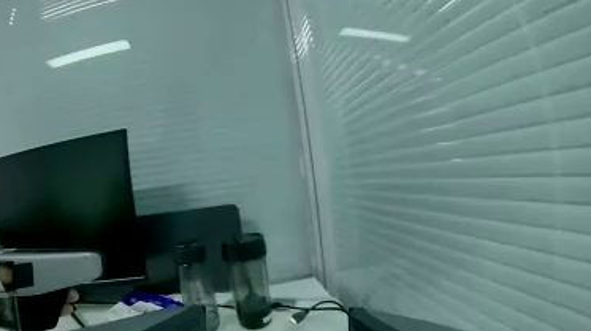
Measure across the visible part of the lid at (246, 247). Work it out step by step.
Physical span ~ 8.4 cm
Opposite edges: (222, 247), (265, 247)
Apparent span = 265 - 222 = 43 px
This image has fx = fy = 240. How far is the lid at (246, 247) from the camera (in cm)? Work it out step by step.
Distance from the camera = focal length * physical span / apparent span = 240 * 8.4 / 43 = 46.9 cm
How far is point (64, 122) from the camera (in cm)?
60.0
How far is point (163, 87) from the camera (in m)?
0.65
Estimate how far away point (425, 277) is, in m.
0.30
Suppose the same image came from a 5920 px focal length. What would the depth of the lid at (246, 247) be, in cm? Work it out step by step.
Distance from the camera = focal length * physical span / apparent span = 5920 * 8.4 / 43 = 1156.5 cm
